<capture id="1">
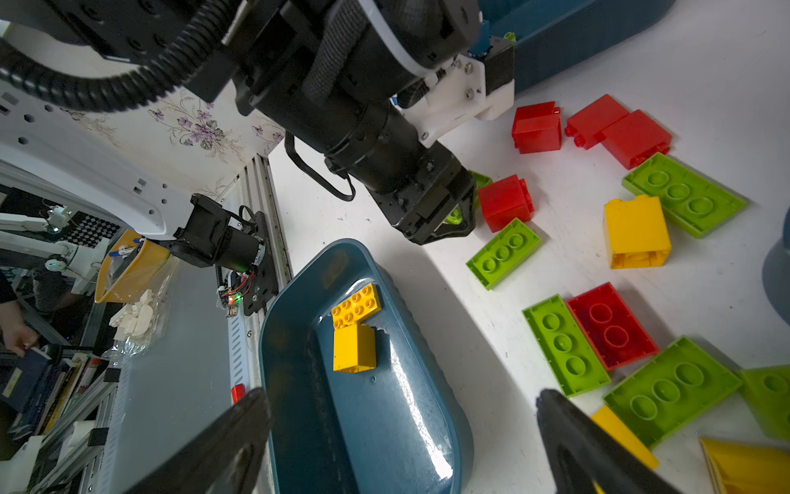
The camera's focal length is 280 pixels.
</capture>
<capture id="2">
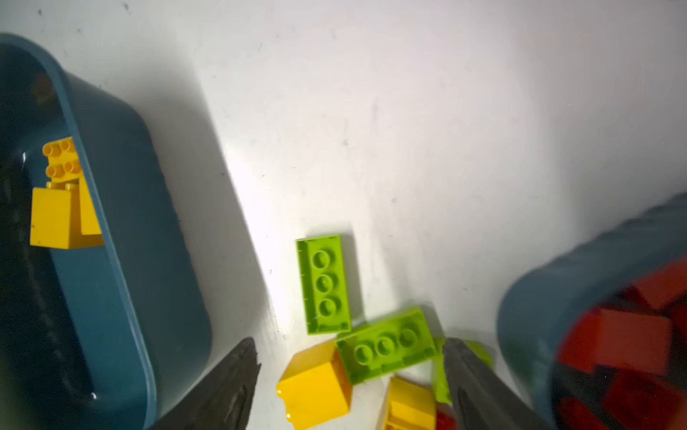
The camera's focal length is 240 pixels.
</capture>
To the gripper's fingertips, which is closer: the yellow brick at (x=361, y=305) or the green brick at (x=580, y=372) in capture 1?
green brick
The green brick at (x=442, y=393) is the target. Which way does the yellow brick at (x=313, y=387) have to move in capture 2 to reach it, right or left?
right
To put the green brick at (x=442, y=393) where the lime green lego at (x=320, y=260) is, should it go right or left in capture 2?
left
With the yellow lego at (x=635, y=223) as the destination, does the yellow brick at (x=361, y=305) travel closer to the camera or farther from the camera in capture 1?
closer
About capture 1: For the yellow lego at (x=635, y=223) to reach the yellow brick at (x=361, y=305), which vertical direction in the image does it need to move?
down
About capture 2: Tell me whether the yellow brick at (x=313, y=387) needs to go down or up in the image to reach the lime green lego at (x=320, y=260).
up
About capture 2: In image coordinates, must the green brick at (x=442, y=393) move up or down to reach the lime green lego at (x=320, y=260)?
up
